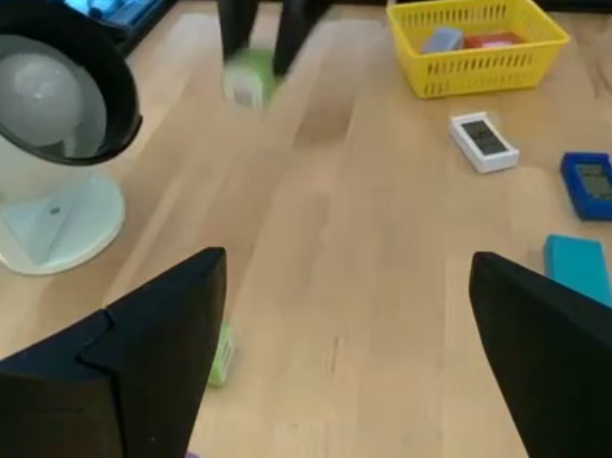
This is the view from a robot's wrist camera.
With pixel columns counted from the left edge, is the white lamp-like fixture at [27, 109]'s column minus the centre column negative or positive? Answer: negative
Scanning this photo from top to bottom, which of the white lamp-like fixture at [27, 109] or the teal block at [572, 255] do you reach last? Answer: the teal block
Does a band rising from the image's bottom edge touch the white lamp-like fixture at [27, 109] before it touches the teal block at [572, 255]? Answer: no
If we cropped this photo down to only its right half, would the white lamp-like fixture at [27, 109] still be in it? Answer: no
